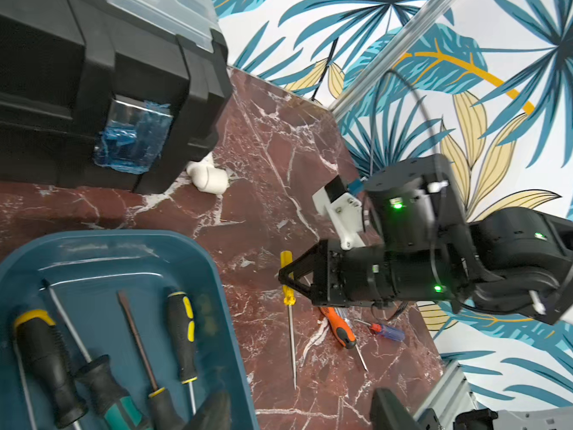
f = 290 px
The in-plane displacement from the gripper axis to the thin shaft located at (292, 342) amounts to 1.1 cm left and 21.7 cm down.
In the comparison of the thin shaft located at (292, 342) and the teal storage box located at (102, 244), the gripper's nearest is the teal storage box.
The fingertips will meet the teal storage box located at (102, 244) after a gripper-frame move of 17.0 cm left, 2.9 cm down and 15.8 cm forward.
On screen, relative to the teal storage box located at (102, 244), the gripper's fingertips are lower.
